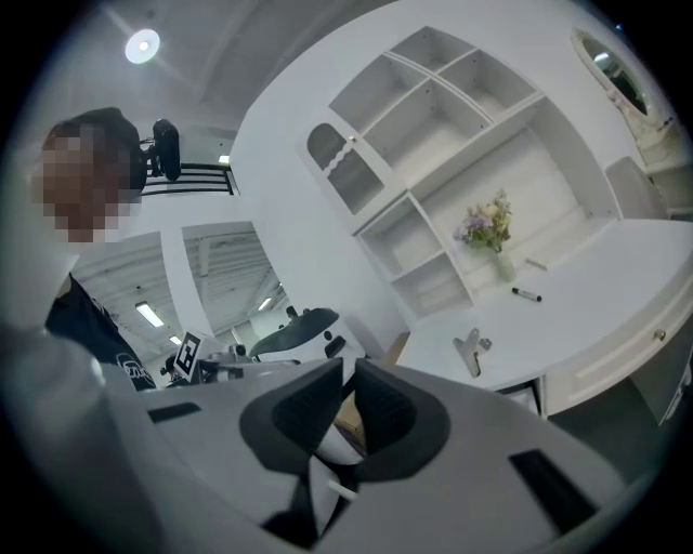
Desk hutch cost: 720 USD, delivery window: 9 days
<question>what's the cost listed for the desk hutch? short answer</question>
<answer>720 USD</answer>
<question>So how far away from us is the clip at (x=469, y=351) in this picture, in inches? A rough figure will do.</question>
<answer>14 inches.</answer>
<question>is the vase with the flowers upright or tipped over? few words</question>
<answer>upright</answer>
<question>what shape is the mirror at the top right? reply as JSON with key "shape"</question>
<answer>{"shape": "oval"}</answer>
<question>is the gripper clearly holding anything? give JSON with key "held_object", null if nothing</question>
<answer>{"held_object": null}</answer>
